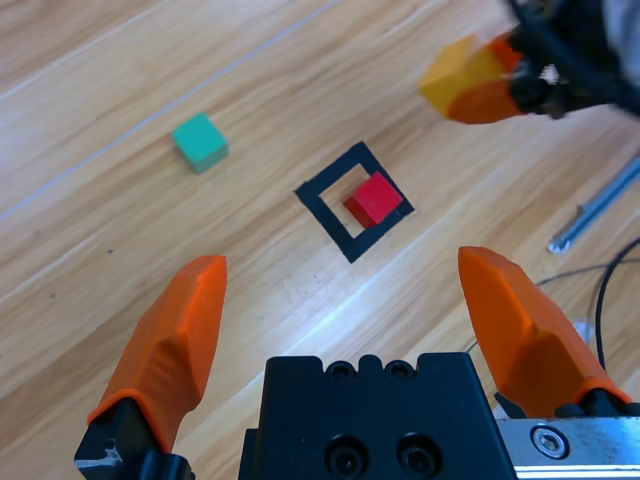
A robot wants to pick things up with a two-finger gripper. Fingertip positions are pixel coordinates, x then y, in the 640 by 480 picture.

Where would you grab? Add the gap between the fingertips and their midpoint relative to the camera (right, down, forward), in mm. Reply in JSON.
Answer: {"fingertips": [[368, 173], [373, 232]], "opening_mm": 68, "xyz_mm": [58, -45, 442]}

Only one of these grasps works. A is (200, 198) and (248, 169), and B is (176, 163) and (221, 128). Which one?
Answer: B

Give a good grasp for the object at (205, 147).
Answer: [[176, 165], [225, 131]]

